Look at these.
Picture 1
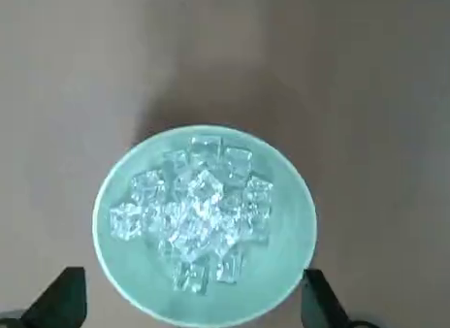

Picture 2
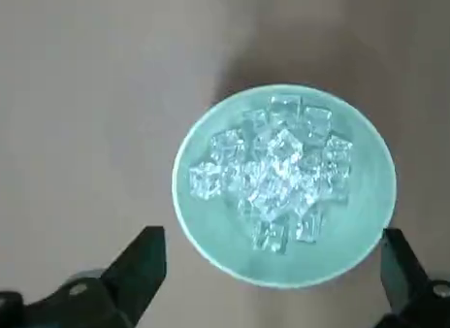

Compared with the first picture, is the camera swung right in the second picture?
No
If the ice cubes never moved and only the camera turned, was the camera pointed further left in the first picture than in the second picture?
No
